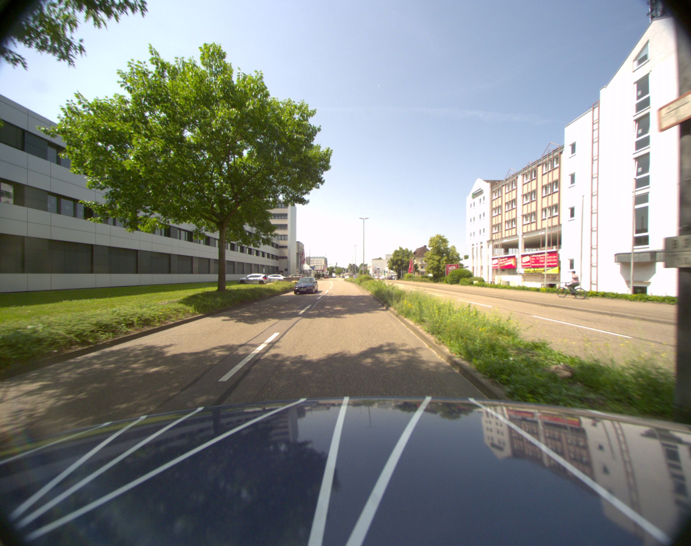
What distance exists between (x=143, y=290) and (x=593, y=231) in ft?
122

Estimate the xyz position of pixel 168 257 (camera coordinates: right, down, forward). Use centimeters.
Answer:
(-1958, -202, 2661)

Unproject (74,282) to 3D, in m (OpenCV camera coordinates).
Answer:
(-19.18, 0.45, 17.11)

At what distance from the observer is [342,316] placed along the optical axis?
945 cm

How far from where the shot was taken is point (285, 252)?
244 ft

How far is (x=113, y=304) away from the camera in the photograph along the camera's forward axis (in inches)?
461

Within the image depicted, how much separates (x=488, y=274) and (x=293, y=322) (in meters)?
43.9

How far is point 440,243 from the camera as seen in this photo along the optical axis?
45113mm

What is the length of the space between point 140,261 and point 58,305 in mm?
14297

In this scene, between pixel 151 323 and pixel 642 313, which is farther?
pixel 642 313

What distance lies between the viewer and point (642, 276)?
58.6 feet

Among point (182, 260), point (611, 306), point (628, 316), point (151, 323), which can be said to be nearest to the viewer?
point (151, 323)

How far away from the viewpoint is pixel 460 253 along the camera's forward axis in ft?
141

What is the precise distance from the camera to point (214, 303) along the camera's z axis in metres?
10.9

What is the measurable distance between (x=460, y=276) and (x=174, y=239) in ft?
121

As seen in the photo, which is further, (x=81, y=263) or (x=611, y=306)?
(x=81, y=263)

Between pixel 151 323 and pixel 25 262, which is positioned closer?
pixel 151 323

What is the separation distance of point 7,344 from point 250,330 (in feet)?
14.5

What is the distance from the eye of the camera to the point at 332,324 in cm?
817

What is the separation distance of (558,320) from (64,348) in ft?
47.6

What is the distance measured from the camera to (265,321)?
29.2ft

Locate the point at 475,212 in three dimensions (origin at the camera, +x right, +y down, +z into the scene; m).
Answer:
(24.75, -12.18, 46.48)

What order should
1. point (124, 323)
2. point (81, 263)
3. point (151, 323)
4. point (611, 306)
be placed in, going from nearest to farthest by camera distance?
point (124, 323)
point (151, 323)
point (611, 306)
point (81, 263)
